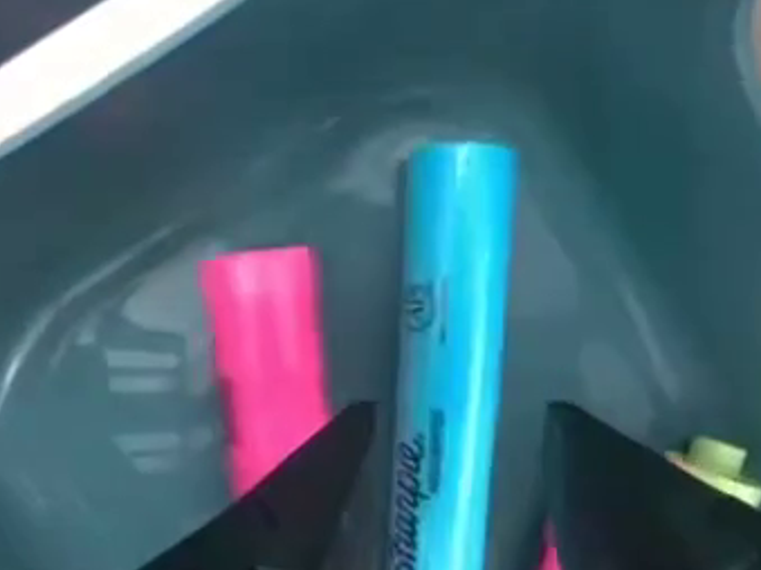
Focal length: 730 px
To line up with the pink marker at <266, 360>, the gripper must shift left.
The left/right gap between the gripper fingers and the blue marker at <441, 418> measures 0.003 metres to the left.
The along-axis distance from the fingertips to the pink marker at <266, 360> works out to 0.020 metres.
